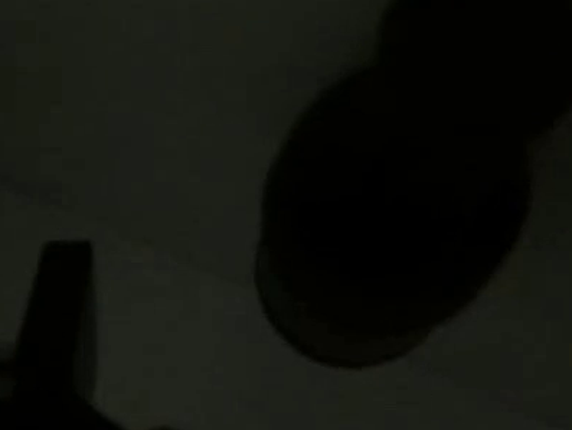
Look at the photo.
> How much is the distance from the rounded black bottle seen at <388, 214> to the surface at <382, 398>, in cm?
I get 21.0 cm.
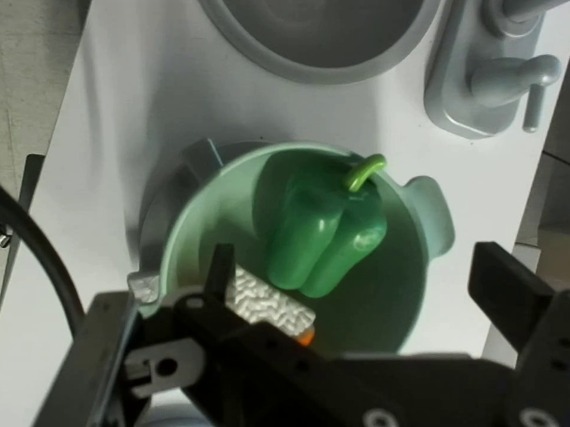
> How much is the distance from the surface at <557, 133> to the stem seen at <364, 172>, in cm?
I get 128.0 cm.
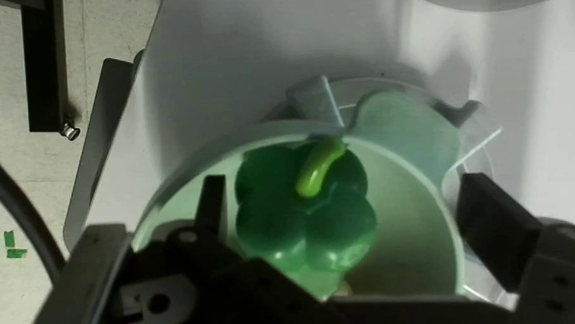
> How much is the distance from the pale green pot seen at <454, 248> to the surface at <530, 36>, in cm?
I get 12.6 cm.
